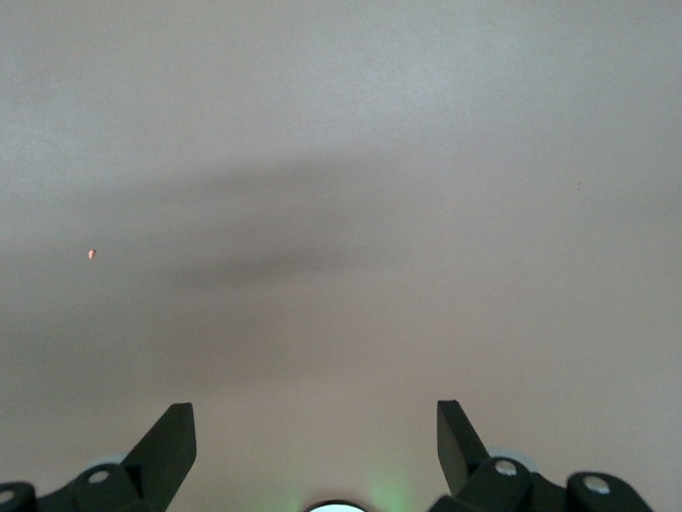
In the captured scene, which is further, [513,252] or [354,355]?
[354,355]

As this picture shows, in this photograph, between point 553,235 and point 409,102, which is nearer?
point 409,102

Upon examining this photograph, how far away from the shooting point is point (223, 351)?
600 mm

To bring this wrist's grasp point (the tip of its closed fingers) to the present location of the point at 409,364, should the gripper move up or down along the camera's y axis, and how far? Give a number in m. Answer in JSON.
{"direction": "down", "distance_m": 0.098}

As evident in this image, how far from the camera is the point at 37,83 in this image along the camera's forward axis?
0.487 m

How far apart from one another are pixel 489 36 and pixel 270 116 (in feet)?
0.901

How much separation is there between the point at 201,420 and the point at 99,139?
0.429 meters

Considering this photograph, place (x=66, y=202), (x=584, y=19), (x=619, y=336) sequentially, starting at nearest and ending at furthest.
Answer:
(x=584, y=19)
(x=66, y=202)
(x=619, y=336)

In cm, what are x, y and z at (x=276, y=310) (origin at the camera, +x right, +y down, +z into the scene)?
(-9.5, 7.5, 58.1)

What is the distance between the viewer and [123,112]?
0.498 metres

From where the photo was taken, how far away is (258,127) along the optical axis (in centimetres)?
50.5

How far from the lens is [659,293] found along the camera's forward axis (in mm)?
579

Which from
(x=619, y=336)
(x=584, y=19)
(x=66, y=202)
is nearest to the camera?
(x=584, y=19)

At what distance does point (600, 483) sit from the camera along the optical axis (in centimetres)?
9.4

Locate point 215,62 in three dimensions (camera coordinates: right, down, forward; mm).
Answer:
(-151, -230, 482)

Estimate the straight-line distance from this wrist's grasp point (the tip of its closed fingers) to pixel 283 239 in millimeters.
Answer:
401

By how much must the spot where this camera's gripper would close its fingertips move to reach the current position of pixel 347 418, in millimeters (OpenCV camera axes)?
(17, 190, 476)

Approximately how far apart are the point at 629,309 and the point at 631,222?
0.131 m

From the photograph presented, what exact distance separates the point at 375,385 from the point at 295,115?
15.72 inches

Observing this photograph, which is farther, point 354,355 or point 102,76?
point 354,355

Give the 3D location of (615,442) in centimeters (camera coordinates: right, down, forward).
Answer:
(43.9, 29.8, 66.0)

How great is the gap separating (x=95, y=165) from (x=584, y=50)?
2.011ft

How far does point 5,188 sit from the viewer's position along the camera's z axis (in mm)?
524

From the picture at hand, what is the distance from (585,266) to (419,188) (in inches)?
10.22

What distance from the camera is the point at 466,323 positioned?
0.591m

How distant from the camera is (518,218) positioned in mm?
544

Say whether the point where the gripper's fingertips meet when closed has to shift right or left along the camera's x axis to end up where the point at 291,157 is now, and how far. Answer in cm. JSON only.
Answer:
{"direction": "left", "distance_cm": 5.5}
